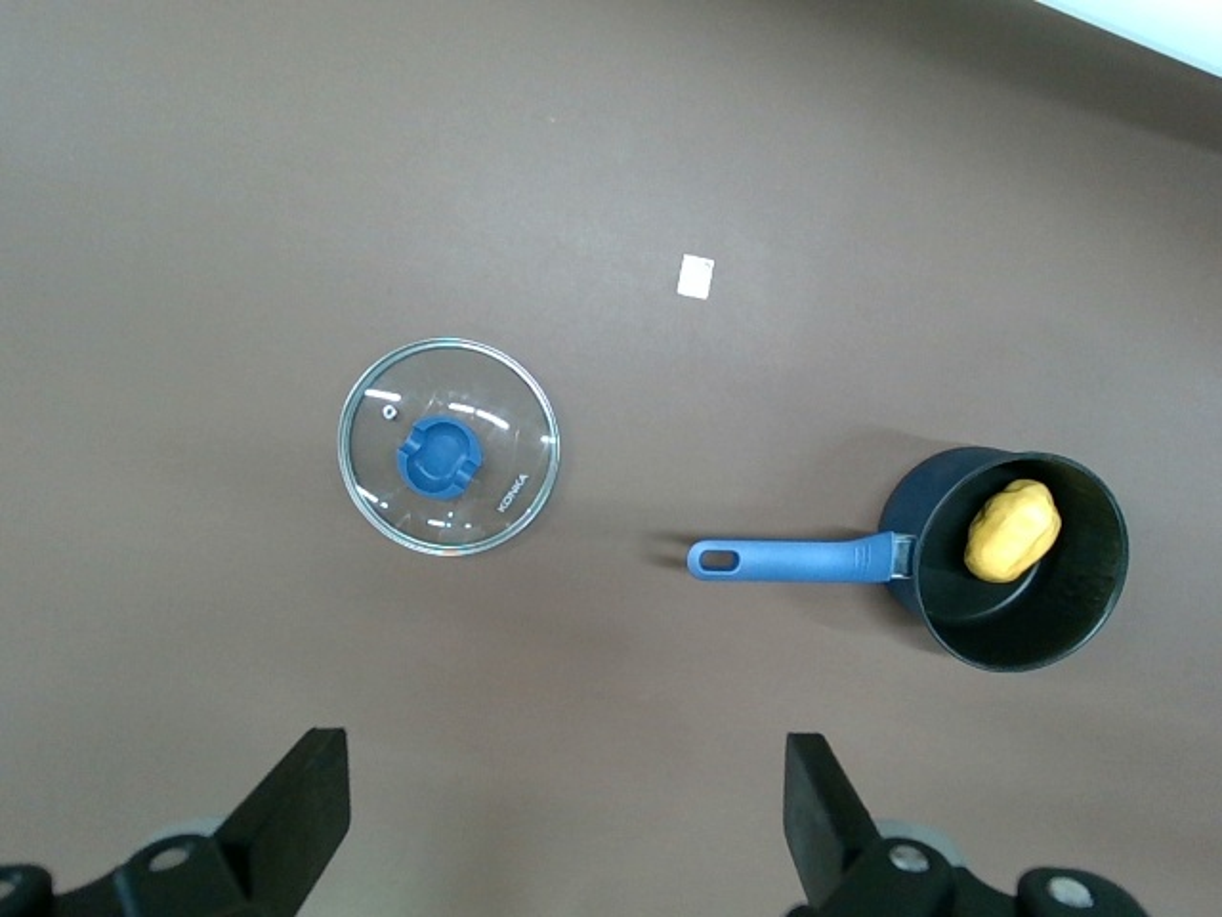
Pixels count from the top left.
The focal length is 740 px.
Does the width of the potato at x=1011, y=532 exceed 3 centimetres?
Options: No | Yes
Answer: Yes
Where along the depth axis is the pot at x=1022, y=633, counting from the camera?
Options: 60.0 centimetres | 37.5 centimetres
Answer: 60.0 centimetres
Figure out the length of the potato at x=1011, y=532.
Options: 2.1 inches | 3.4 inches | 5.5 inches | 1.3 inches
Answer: 3.4 inches
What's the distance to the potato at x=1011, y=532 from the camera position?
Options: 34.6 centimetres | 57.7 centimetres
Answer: 57.7 centimetres
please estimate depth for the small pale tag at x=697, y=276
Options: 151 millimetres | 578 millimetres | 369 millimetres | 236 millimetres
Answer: 578 millimetres
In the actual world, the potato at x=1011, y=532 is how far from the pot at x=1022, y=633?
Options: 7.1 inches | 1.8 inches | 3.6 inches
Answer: 3.6 inches
